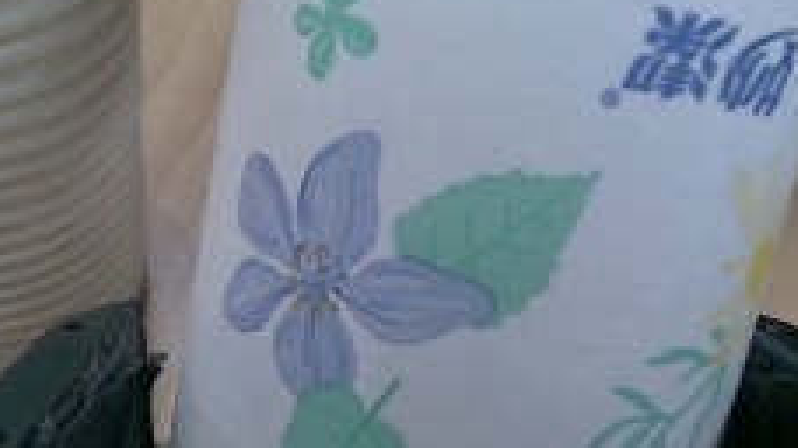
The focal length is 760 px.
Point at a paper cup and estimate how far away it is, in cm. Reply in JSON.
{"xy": [526, 89], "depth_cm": 5.7}
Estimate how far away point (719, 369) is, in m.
0.070
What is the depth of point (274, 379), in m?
0.070
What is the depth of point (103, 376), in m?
0.085
